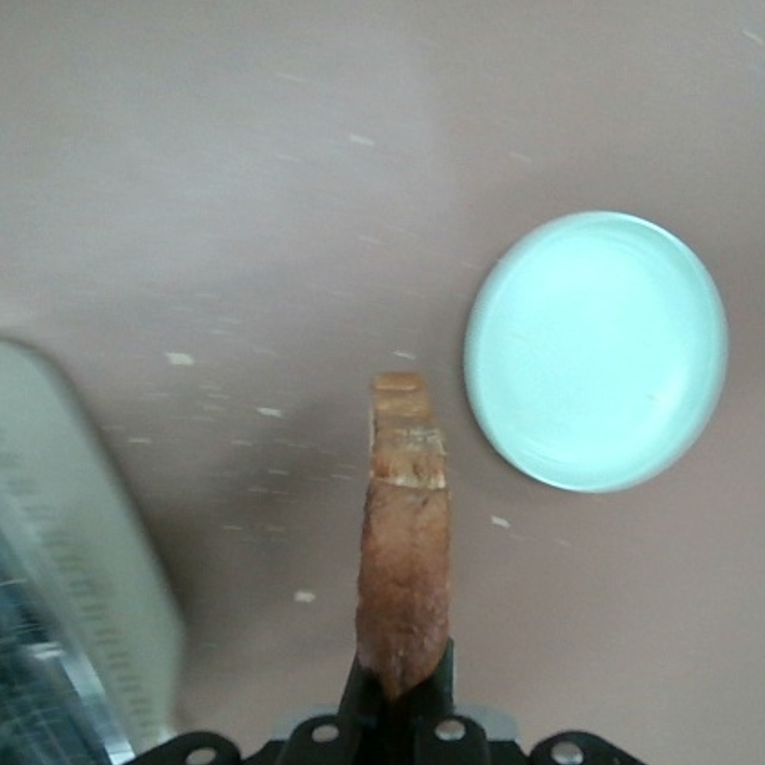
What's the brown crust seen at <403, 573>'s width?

My estimate is 1.7 cm.

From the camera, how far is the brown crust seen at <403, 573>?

Approximately 13.4 cm.

